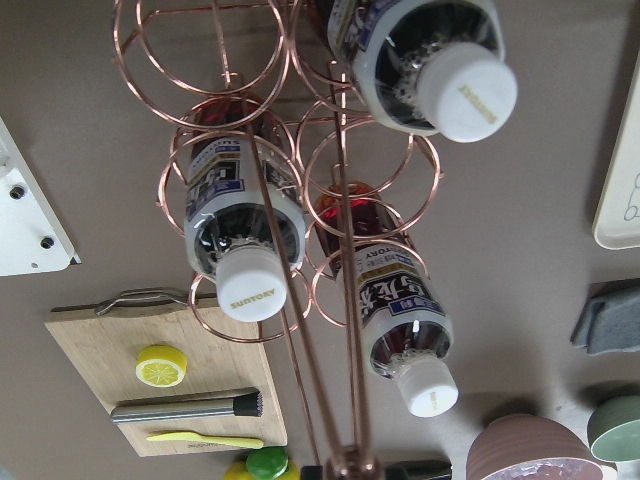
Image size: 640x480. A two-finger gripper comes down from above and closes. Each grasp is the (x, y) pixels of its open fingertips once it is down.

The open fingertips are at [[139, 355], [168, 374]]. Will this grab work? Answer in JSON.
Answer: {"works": false, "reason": "too_narrow"}

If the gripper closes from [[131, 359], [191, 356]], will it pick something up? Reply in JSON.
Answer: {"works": true}

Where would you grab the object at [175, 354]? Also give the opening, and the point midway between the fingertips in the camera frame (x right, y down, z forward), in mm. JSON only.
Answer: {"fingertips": [[129, 356], [194, 368]], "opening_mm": 78, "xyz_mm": [-192, 146, 568]}

